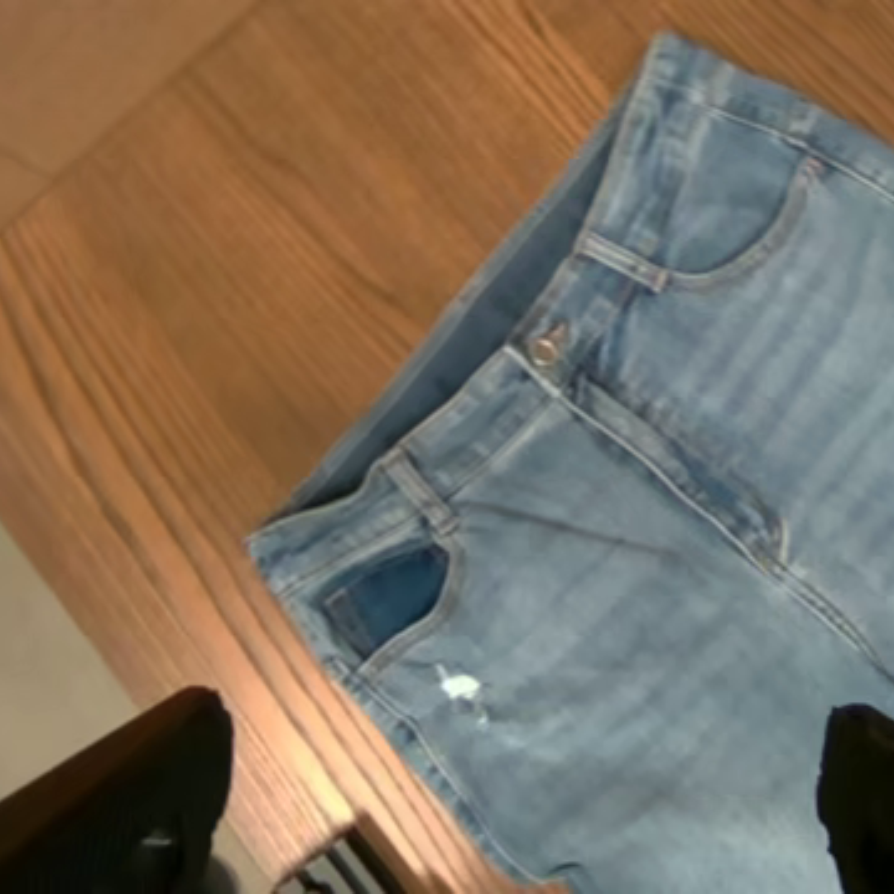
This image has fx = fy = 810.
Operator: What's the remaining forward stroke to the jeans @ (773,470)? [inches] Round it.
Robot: 12 inches.
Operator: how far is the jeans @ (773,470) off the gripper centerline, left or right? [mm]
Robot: Looks like 130 millimeters right.
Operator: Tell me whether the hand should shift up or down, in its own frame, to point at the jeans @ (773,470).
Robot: Shift down.
